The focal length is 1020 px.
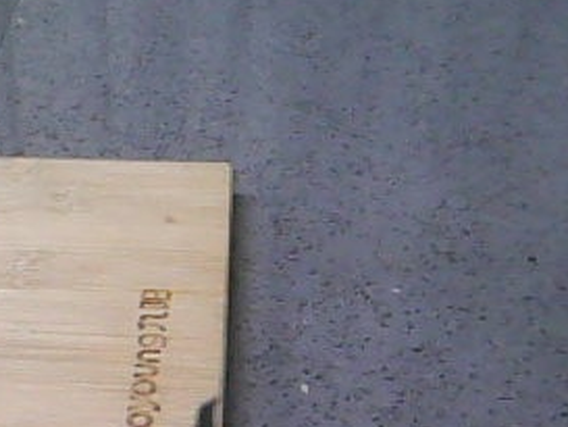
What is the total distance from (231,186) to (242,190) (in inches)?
1.09

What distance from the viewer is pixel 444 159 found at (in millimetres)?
458

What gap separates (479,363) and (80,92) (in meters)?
0.243

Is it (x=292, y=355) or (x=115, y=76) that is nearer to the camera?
(x=292, y=355)

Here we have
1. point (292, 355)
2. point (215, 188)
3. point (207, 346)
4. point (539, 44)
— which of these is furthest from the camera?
point (539, 44)

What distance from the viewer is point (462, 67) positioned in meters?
0.533

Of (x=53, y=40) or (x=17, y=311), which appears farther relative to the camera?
(x=53, y=40)

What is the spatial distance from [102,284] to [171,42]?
0.751 feet

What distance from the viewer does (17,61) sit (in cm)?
51.6

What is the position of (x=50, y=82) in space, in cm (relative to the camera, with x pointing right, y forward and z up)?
(-11.5, 50.0, 6.5)

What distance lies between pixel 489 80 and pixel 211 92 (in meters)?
0.138

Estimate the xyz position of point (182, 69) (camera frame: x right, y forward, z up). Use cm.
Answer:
(-5.2, 51.8, 7.3)

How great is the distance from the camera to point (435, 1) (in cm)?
60.2

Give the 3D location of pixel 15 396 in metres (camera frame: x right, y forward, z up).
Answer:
(-0.080, 0.298, -0.055)

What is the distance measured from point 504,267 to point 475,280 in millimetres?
15

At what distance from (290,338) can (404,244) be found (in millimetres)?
73

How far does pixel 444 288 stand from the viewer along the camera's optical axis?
1.252ft

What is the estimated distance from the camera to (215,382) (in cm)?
30.8

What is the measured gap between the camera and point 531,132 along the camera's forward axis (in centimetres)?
48.1

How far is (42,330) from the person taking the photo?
1.060ft

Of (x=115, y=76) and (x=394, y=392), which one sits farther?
(x=115, y=76)

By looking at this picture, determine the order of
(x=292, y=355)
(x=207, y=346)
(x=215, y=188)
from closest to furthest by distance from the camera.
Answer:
(x=207, y=346), (x=292, y=355), (x=215, y=188)

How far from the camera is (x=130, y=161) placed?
16.12 inches
